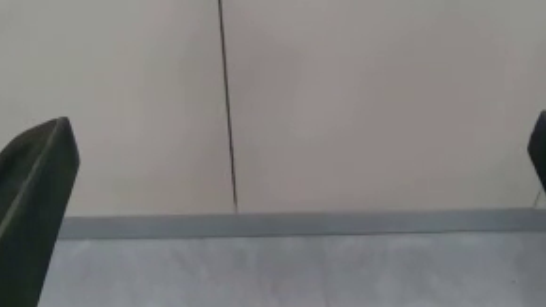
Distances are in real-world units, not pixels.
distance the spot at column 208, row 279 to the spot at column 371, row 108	0.38 m
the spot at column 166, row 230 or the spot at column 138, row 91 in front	The spot at column 138, row 91
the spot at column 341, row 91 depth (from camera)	0.72 m
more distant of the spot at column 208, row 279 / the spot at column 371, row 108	The spot at column 208, row 279
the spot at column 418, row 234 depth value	0.98 m
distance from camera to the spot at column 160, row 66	0.69 m
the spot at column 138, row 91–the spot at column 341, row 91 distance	0.24 m
